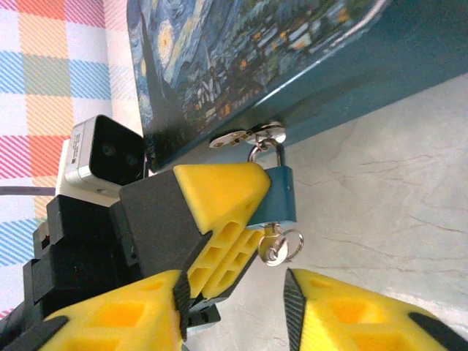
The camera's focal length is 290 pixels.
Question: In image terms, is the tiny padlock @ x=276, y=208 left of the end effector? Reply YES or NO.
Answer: NO

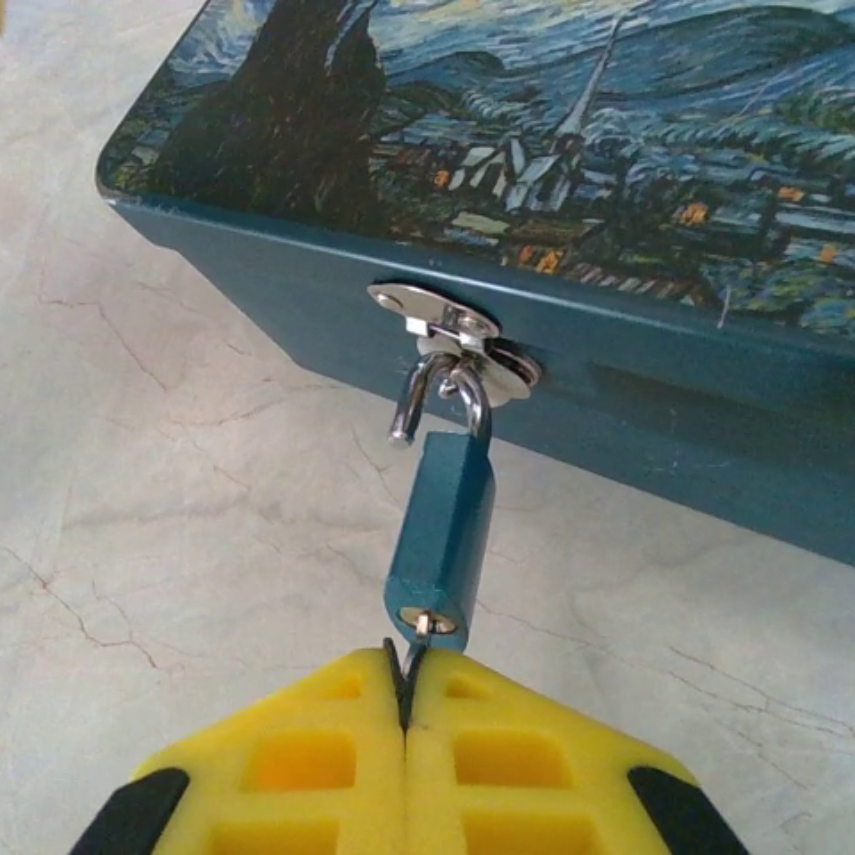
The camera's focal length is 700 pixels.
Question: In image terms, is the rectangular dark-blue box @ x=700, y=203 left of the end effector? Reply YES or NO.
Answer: NO

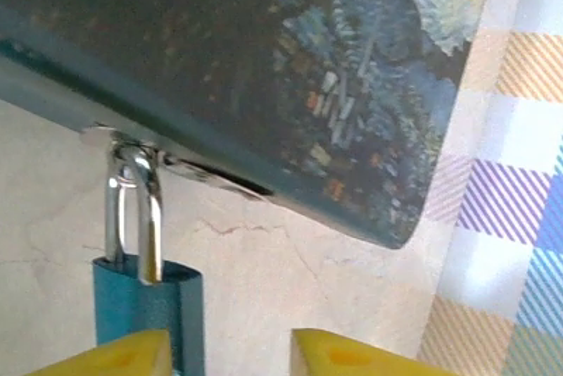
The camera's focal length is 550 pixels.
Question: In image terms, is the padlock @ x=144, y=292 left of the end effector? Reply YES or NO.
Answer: YES

